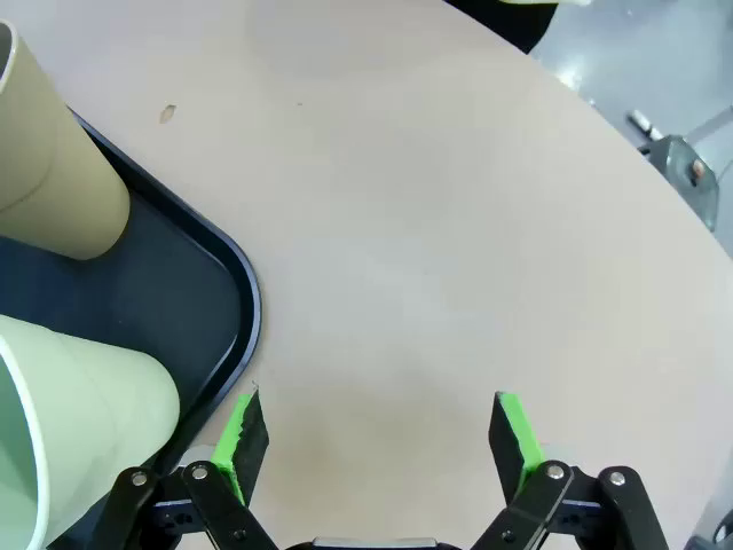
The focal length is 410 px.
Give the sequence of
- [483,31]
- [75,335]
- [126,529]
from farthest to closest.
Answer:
1. [483,31]
2. [75,335]
3. [126,529]

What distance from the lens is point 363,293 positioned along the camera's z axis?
25.6cm

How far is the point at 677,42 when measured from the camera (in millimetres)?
1653

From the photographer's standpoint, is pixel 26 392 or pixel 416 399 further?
pixel 416 399

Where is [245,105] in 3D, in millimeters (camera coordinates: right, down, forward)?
(-87, -131, 265)

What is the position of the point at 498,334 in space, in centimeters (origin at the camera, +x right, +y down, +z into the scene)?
(8.6, 2.9, 26.3)

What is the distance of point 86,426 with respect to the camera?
0.107m

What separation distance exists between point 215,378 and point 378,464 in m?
0.112

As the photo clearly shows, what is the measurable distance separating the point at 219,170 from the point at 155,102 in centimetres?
8.4

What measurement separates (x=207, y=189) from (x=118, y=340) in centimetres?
11.4

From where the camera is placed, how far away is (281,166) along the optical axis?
26.2 centimetres

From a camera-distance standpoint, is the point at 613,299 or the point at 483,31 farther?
the point at 483,31

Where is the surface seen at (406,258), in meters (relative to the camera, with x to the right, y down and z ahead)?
(0.024, -0.020, 0.263)

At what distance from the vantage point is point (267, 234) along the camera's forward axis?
0.254 meters

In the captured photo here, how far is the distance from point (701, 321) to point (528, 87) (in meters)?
0.261

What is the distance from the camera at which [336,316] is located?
0.252m

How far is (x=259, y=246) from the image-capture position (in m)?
0.252

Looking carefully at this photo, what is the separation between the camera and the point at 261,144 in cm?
26.2

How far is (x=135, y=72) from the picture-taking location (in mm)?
259

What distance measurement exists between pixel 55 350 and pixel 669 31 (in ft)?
9.657

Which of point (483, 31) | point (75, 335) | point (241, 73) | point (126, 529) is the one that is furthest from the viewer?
point (483, 31)

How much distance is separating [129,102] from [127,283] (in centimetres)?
14.1

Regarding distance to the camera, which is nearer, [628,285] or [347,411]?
[347,411]
